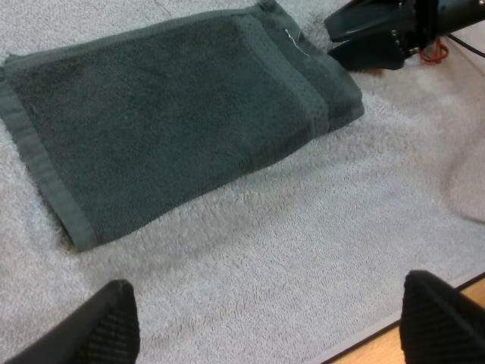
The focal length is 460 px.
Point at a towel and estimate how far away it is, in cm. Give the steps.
Pixel: (173, 129)
Endpoints: (143, 28), (219, 185)
Span in the image = √((219 - 143)² + (185 - 28)²) = 174 px
Actual span ≈ 14.2 cm
Distance from the camera = focal length × actual span / span in the image = 460 × 14.2 / 174 = 37.5 cm
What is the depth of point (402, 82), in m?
0.498
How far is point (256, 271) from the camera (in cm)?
34.8
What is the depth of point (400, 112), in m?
0.481
